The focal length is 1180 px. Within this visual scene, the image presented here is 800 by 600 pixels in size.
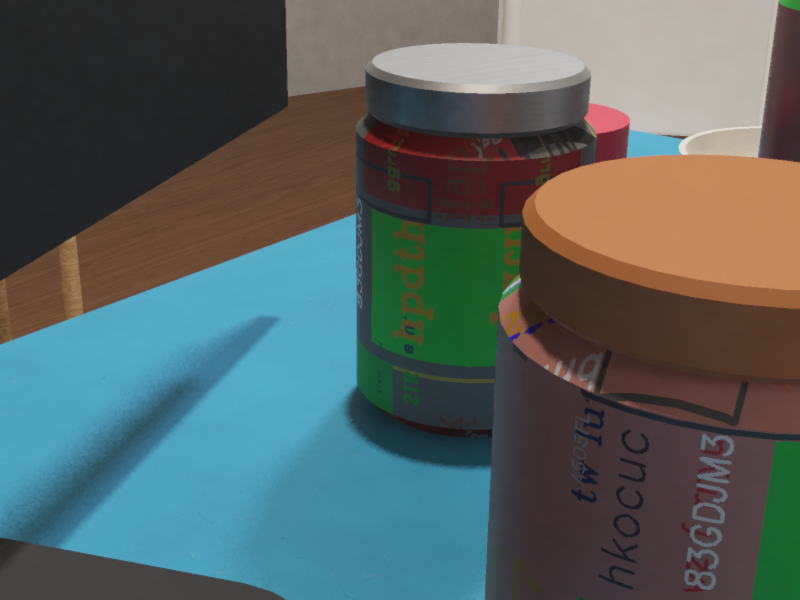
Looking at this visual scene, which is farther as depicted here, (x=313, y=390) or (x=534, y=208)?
(x=313, y=390)

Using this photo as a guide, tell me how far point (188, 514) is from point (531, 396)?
155 mm

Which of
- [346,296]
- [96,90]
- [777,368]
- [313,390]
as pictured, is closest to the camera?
[777,368]

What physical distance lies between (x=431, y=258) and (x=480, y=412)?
0.050m

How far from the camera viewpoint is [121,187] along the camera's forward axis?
311mm

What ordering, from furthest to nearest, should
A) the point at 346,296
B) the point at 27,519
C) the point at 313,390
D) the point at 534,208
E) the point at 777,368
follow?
the point at 346,296 → the point at 313,390 → the point at 27,519 → the point at 534,208 → the point at 777,368

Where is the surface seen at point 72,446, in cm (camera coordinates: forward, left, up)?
(35.4, 9.8, -4.4)

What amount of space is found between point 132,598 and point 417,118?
147mm

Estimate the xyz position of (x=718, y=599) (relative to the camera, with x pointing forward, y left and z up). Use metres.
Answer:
(0.182, -0.049, -0.046)

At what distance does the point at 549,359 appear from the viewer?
0.621ft

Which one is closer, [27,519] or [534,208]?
[534,208]

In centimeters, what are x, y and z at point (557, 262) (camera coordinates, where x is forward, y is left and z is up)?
(18.6, -2.5, 0.6)

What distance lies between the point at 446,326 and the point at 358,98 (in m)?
4.055

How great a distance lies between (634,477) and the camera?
181 mm

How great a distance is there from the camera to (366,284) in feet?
1.175

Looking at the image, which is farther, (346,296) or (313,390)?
(346,296)

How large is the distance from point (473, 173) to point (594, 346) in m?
0.146

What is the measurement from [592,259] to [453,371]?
17.0 cm

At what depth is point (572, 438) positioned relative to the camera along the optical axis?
0.613 ft

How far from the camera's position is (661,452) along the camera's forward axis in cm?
17.7

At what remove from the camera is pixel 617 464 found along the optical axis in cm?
18.2

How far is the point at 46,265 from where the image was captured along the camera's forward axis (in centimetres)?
269.9

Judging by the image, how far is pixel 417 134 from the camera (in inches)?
13.00
